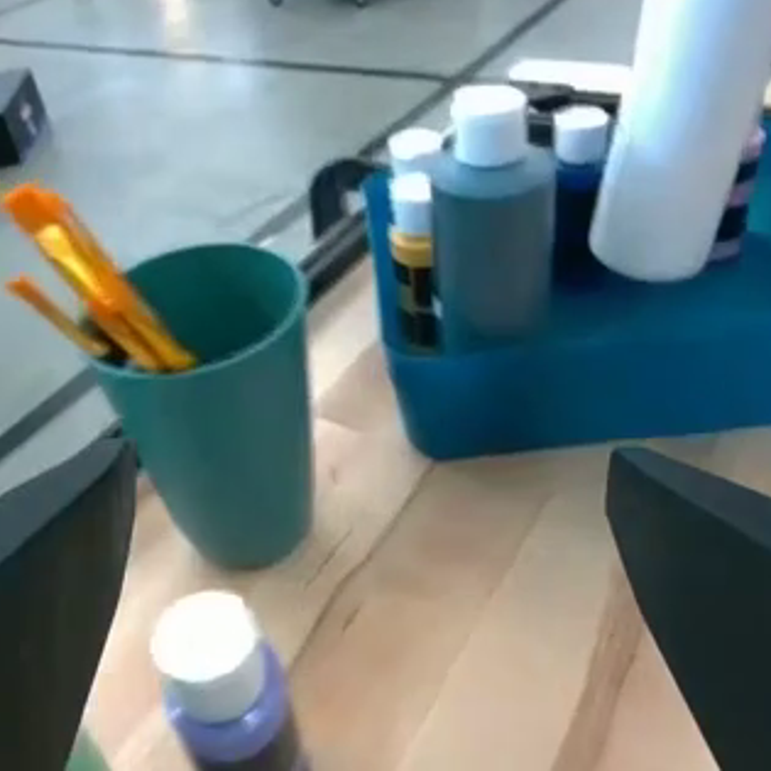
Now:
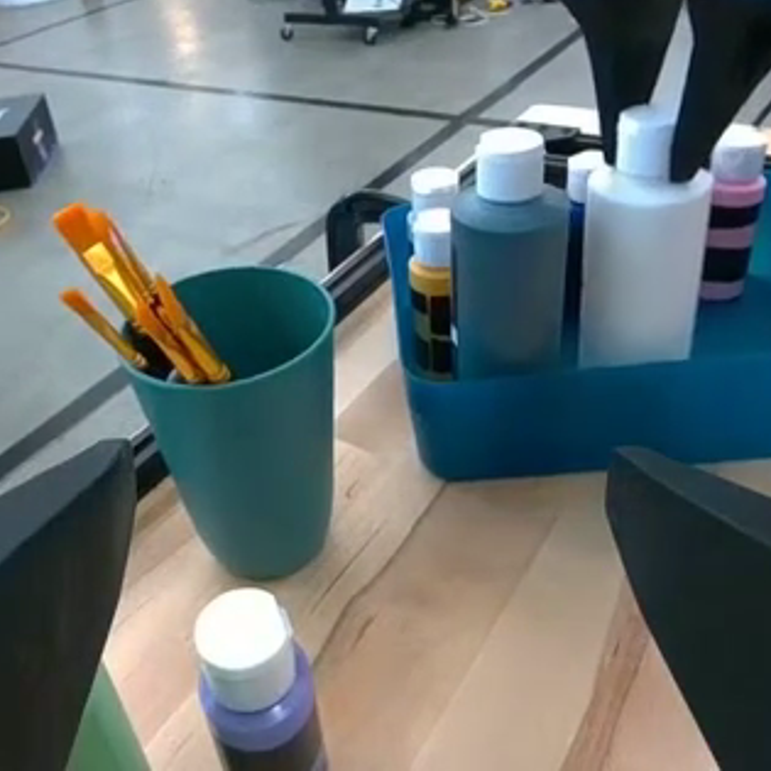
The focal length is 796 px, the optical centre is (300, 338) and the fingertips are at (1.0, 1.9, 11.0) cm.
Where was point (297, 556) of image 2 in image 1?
[280, 544]
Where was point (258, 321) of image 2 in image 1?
[223, 304]
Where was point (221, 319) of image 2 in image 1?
[183, 302]
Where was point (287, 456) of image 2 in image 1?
[261, 443]
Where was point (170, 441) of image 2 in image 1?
[138, 433]
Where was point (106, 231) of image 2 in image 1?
[60, 213]
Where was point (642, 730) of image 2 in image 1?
[641, 719]
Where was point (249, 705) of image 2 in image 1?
[217, 716]
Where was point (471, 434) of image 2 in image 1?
[458, 411]
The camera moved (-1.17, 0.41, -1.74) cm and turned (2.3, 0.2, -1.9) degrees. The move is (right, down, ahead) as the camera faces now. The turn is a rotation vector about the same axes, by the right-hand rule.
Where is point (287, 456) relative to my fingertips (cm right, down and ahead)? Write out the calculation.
Match in image 1: (261, 443)
Lens distortion: small
Corrected for the turn = (261, 443) rotated by (-2.3, -0.2, 1.9) degrees = (254, 474)
Disparity in x = 254 - 287 = -33 px
Pixels from centre = 254 - 300 = -46 px
Depth = (focal length * move right - pixels from centre * move ahead) / disparity = (796 * (-1.17) - (-46) * (-1.74)) / (-33) = (-931.32 - 80.04) / (-33) = -1011.36 / (-33) = 30.6 cm
Right of the camera = (x - centre x) * depth / focal length = (287 - 300) * 30.6 / 796 = -0.5 cm
Down from the camera = (y - centre y) * depth / focal length = (456 - 338) * 30.6 / 796 = 4.5 cm
Offset = (right, down, depth) - fingertips = (-0.5, 4.5, 30.6) - (1.0, 1.9, 11.0) = (-1.5, 2.6, 19.6) cm
Is that point where the fingertips would close? no
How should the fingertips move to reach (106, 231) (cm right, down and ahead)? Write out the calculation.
Match in image 1: (60, 213)
Lens distortion: small
Corrected for the turn = (60, 213) rotated by (-2.3, -0.2, 1.9) degrees = (62, 238)
Disparity in x = 62 - 106 = -44 px
Pixels from centre = 62 - 300 = -238 px
Depth = (focal length * move right - pixels from centre * move ahead) / disparity = (796 * (-1.17) - (-238) * (-1.74)) / (-44) = (-931.32 - 414.12) / (-44) = -1345.44 / (-44) = 30.6 cm
Right of the camera = (x - centre x) * depth / focal length = (106 - 300) * 30.6 / 796 = -7.5 cm
Down from the camera = (y - centre y) * depth / focal length = (231 - 338) * 30.6 / 796 = -4.1 cm
Offset = (right, down, depth) - fingertips = (-7.5, -4.1, 30.6) - (1.0, 1.9, 11.0) = (-8.5, -6.0, 19.6) cm
Is that point where the fingertips would close? no
